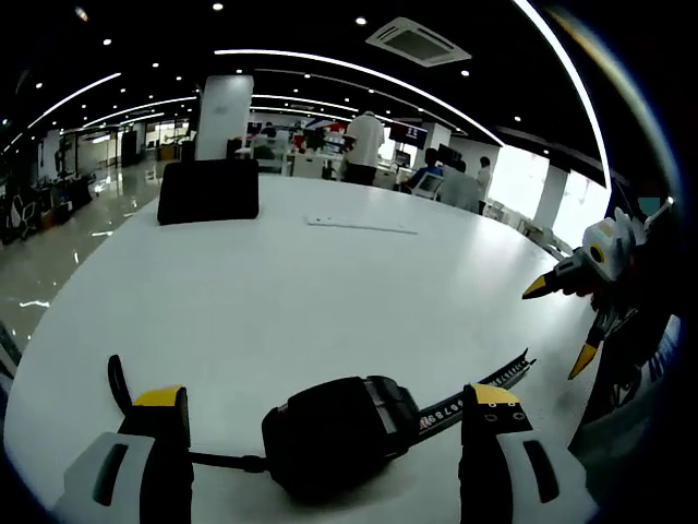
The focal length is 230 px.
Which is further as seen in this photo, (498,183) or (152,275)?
(498,183)

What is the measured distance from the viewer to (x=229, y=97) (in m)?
3.56

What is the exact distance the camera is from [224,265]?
0.30 m

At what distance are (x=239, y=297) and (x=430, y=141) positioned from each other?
23.020 feet

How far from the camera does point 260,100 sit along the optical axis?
4980mm

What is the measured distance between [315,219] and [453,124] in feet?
22.29

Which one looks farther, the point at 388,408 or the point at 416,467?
the point at 416,467

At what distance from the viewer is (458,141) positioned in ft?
18.39

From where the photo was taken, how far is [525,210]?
4062mm

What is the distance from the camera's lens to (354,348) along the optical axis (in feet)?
0.72

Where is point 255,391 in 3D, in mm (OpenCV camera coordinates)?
(-65, 92, 162)

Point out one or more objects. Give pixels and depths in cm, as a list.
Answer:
- case (339,431): 8.3 cm

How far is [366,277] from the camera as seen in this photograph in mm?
334

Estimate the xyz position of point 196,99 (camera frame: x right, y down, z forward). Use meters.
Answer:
(-3.398, -4.306, 3.616)

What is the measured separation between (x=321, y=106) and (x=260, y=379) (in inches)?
283.13

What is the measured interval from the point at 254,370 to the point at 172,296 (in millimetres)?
146

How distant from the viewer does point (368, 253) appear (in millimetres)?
404

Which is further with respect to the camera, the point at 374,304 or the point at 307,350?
the point at 374,304
